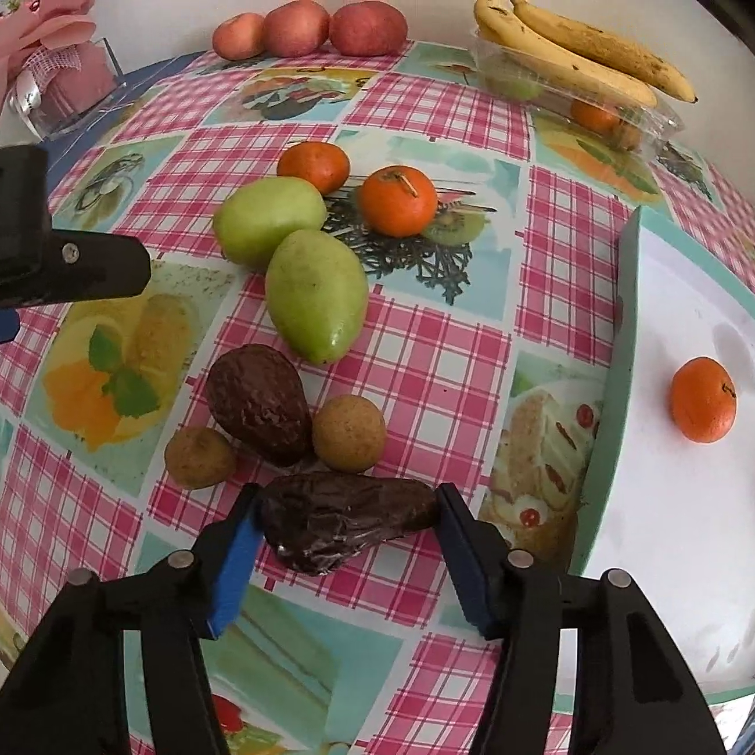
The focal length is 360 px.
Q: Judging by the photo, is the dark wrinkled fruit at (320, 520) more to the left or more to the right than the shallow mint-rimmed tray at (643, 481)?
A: left
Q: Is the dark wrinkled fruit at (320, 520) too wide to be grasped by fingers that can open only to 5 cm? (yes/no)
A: no
